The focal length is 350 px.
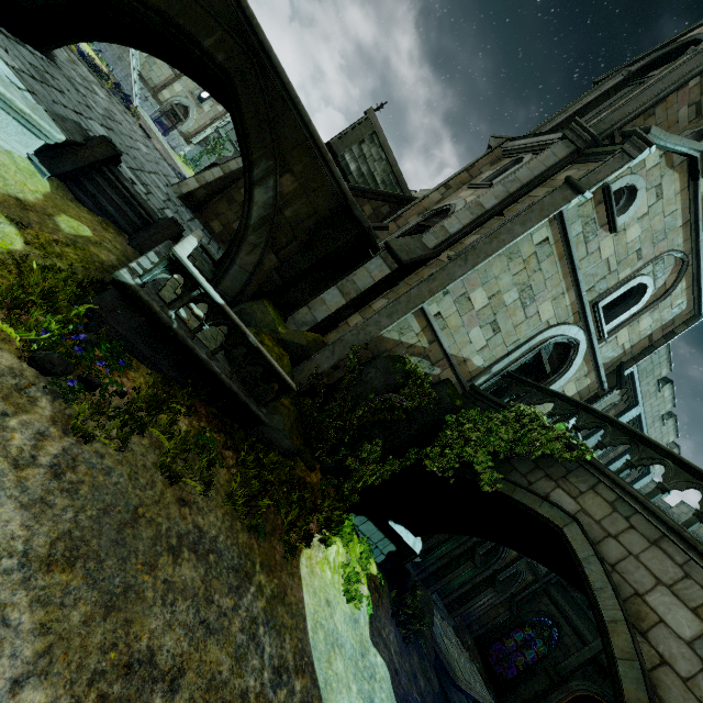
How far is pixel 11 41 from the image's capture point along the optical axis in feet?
27.4

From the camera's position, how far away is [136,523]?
465cm

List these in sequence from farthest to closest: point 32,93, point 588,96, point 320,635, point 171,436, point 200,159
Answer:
point 200,159 → point 588,96 → point 32,93 → point 320,635 → point 171,436

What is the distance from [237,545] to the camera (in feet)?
19.6

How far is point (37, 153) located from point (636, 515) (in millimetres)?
14265

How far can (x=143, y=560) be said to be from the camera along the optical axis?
4.44 meters

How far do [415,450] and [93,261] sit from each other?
8.96 meters

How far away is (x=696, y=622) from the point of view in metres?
5.31

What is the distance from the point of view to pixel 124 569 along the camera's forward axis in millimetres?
4184

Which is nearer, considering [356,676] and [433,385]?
[356,676]

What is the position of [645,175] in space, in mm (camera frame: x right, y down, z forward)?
(8425, -5055, 10078)

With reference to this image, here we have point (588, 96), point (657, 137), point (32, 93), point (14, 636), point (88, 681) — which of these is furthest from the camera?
point (588, 96)

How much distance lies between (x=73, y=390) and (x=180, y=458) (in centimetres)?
191

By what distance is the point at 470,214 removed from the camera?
1132 cm

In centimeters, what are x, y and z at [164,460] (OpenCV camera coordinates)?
(-291, 170, 546)

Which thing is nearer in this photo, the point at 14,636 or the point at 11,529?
the point at 14,636

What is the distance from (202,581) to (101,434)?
99.2 inches

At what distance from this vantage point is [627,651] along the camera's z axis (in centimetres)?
539

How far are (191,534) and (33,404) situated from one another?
9.06ft

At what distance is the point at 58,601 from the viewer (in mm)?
3479

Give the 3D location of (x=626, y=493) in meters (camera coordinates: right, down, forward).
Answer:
(5.40, 2.79, 6.90)

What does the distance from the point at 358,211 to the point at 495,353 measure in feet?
19.7

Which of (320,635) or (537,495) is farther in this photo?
(537,495)
